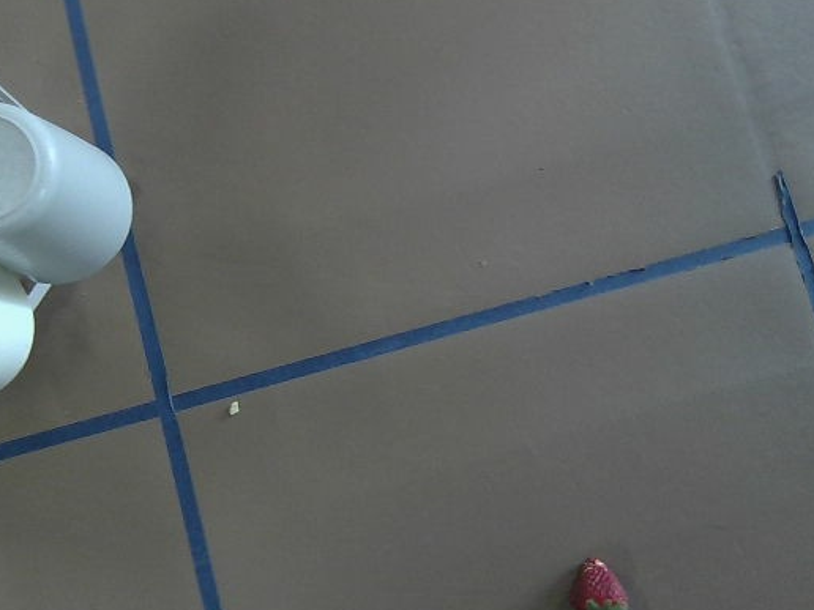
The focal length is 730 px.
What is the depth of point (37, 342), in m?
0.436
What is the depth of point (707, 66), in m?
0.468
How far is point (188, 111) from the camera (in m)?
0.455
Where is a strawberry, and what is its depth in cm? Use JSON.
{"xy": [597, 590], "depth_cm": 40.2}
